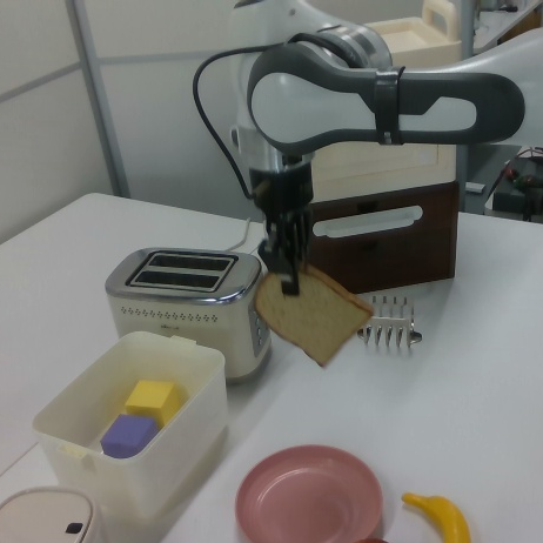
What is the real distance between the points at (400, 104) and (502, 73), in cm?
8.7
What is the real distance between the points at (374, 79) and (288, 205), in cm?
24.5
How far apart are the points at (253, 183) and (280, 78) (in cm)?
21.3
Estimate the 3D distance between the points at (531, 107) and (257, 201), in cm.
35.4
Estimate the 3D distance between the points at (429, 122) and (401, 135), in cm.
2.9
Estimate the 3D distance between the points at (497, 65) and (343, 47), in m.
0.16
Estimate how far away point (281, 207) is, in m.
0.84
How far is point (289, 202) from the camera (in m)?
0.84
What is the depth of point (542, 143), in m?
0.63
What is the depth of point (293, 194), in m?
0.83
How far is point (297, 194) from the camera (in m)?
0.84
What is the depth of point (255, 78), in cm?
66.8
